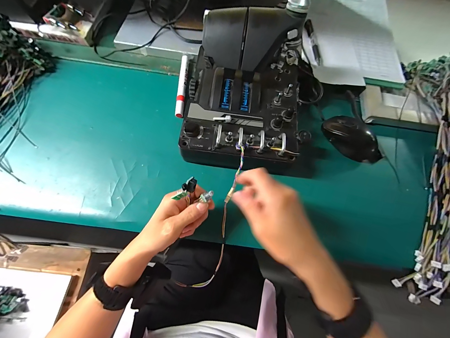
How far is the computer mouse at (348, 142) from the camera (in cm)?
34.1
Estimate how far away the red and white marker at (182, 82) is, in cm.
37.6
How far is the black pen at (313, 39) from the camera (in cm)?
41.2
